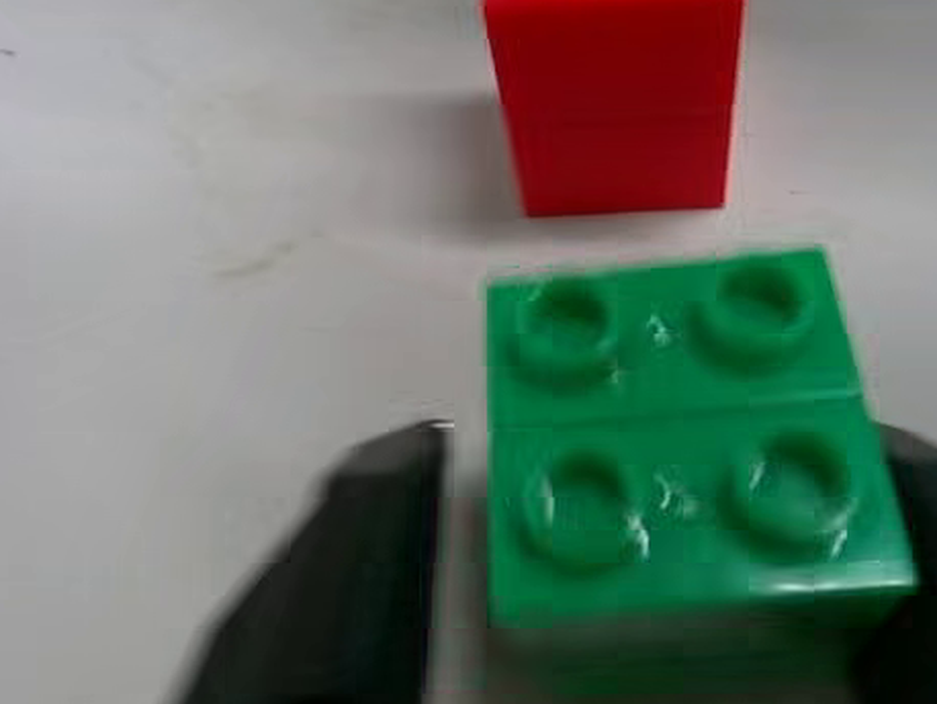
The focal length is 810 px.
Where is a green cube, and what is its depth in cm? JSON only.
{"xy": [696, 520], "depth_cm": 7.1}
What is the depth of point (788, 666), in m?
0.081
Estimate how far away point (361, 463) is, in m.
0.089
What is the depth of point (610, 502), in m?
0.074
